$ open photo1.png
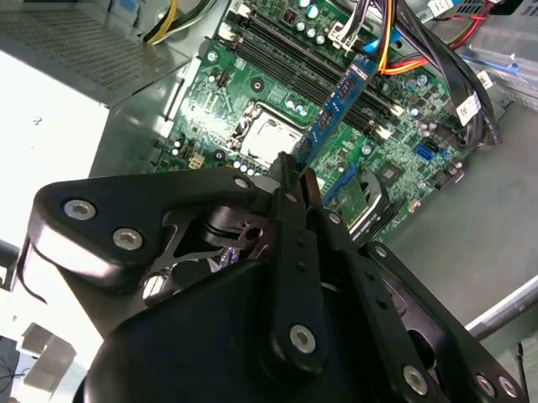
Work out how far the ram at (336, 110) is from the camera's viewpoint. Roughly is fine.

15cm

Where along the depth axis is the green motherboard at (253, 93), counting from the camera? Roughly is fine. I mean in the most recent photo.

29cm

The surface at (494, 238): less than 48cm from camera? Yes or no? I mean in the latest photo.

yes

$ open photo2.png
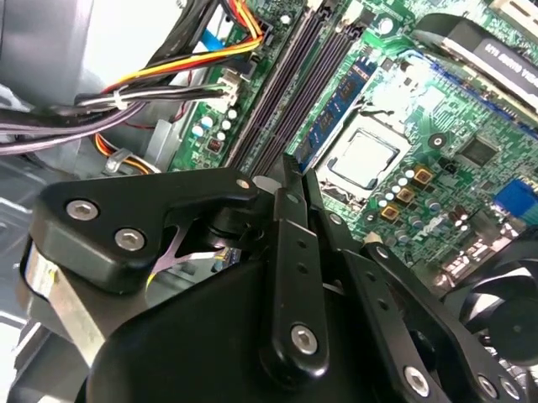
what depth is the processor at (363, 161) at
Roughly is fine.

23cm

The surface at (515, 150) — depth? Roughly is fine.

23cm

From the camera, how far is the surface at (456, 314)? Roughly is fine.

23cm

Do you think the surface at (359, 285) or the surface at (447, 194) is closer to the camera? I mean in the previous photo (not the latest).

the surface at (359, 285)

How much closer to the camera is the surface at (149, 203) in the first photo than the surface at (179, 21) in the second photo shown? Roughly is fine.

7cm

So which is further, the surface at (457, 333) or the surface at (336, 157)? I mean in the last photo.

the surface at (336, 157)

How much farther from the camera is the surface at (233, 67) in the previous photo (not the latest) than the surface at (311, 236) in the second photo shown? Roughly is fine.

17cm

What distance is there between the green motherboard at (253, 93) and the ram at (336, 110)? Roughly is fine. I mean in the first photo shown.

15cm

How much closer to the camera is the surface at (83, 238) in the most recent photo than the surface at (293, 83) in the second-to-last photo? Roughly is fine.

21cm

